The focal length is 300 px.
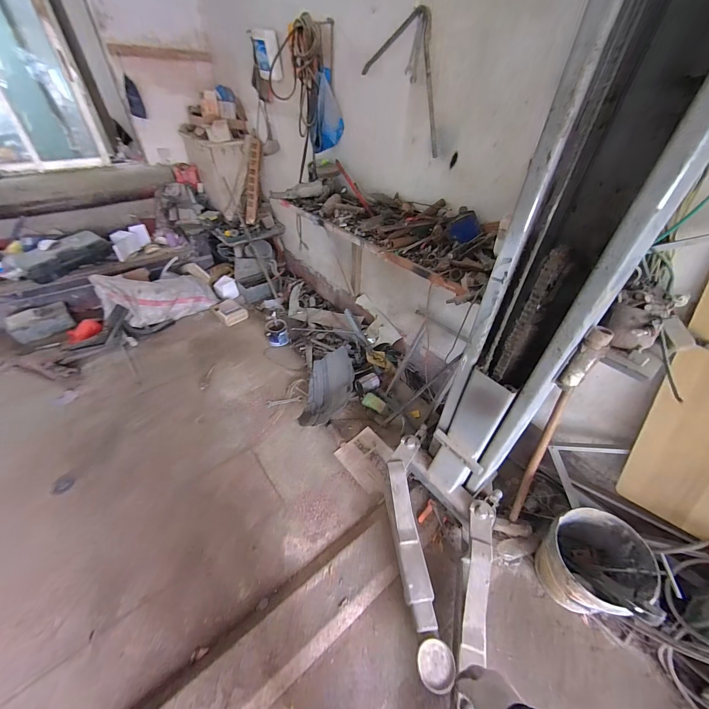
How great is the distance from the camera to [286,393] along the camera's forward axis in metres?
2.020

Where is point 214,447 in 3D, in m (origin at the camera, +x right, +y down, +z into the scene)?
(-0.800, 0.531, 1.736)

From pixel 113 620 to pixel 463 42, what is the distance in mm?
2615

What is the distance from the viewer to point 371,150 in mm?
1702

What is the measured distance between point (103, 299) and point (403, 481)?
246.1 cm

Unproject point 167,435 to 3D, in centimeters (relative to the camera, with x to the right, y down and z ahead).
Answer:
(-109.2, 47.6, 178.0)

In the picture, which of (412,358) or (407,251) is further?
(412,358)

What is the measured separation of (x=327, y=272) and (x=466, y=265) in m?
1.580

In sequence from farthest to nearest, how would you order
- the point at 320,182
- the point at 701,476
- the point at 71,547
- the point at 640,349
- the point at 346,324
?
the point at 346,324, the point at 320,182, the point at 71,547, the point at 701,476, the point at 640,349

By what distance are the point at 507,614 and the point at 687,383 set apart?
106.2 centimetres

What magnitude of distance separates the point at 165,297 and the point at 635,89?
8.928 ft

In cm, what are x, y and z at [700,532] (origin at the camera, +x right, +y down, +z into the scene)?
(115.5, 59.2, 101.6)

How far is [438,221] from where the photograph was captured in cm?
138.4

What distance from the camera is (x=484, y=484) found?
1.373 meters

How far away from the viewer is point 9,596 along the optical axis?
1237mm

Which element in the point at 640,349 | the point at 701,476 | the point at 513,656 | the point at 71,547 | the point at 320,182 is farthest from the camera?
the point at 320,182

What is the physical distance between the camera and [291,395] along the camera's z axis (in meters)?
2.005

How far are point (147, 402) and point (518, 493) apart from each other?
216.0cm

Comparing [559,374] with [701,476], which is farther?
[701,476]

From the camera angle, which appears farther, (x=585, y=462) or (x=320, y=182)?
(x=320, y=182)

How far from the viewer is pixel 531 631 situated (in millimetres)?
1158

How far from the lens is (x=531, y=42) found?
1.012 metres

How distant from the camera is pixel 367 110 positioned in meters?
1.630
